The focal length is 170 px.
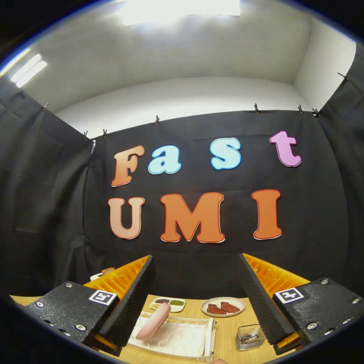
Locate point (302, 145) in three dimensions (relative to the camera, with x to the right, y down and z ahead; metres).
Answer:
(0.711, -0.260, 0.778)

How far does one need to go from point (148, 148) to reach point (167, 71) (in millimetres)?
1706

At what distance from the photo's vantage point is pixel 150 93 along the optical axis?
73.61 inches

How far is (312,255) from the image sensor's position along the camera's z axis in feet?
1.792

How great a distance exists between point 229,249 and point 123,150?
100.3 centimetres

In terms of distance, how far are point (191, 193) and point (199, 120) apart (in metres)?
0.596

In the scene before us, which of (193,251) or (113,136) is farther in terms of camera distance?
(113,136)

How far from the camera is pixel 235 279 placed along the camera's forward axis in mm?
624

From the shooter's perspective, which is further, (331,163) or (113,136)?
(113,136)

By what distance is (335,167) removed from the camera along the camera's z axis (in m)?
0.659

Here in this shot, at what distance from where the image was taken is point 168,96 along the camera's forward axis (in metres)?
1.788

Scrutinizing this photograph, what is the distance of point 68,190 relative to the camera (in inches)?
36.85

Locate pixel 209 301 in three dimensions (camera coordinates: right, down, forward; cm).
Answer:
(11.0, 60.8, 53.8)

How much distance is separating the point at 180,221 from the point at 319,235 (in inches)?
28.94

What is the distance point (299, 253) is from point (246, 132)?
0.837 m

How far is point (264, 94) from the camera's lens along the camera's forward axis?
5.409ft

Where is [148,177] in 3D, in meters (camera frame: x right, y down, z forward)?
(-0.197, -0.033, 0.968)

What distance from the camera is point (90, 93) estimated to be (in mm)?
2011

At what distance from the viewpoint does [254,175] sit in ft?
2.587

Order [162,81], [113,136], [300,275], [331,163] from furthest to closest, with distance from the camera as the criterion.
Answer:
[162,81] > [113,136] > [331,163] > [300,275]

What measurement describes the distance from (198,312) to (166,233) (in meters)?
0.475

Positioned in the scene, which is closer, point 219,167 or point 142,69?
point 219,167

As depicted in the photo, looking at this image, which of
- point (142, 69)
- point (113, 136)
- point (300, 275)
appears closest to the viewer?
point (300, 275)
